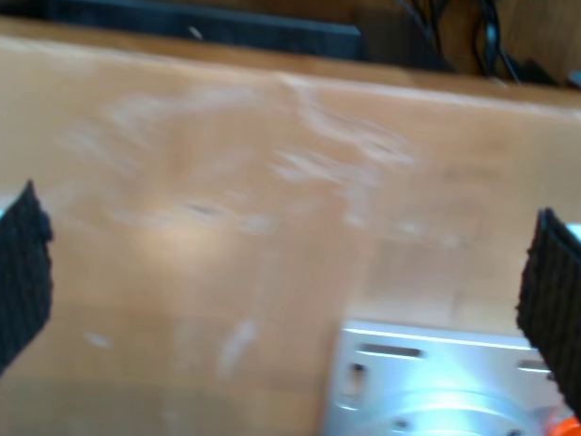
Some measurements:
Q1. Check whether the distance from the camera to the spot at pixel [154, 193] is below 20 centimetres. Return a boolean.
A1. False

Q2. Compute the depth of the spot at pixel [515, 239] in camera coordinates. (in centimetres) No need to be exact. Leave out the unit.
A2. 29

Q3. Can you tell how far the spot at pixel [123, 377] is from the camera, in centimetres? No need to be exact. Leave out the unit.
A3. 34

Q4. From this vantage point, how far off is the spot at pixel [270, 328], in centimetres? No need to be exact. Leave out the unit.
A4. 32

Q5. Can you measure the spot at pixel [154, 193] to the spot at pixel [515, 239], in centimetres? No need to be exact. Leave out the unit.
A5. 19

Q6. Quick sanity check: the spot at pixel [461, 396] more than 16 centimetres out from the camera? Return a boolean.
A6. True

